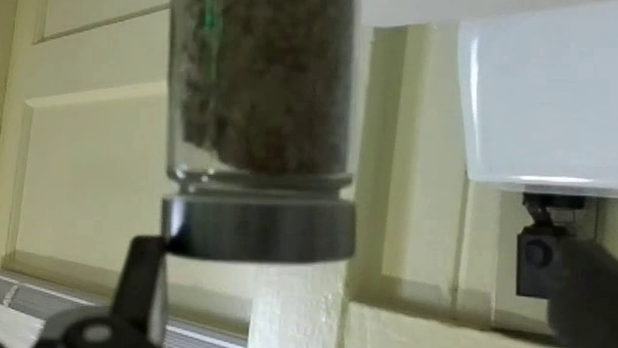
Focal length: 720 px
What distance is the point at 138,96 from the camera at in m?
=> 0.915
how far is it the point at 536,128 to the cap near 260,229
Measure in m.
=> 0.216
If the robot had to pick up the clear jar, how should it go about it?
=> Grip it gently but firmly around the sides, as it looks like glass and could break if squeezed hard or dropped.
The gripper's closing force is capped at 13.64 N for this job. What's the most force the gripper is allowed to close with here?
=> 13.64 N
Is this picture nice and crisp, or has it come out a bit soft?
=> It is rather soft and blurry, with little fine detail showing.
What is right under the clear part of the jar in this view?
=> Its dark grey lid
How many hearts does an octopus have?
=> An octopus has three hearts.
